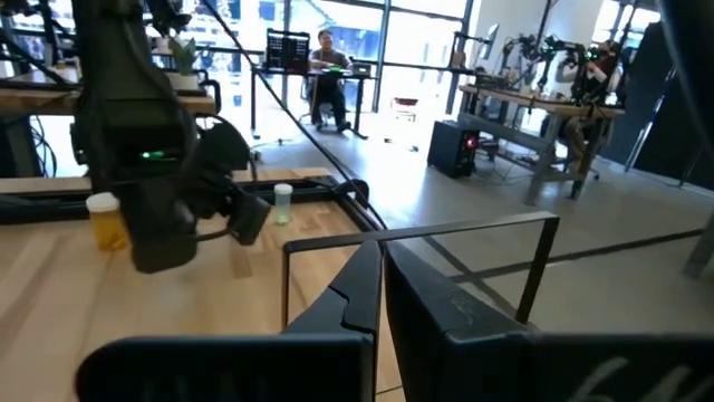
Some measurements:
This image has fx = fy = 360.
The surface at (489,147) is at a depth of 12.8 feet.
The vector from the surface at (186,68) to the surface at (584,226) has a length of 9.7 feet.
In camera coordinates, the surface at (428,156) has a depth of 12.7 feet.
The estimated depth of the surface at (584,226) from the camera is 9.4 feet.
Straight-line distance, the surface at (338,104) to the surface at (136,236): 14.2 feet.
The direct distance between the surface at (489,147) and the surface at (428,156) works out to 2.2 feet.
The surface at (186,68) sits 5.2 feet from the camera.
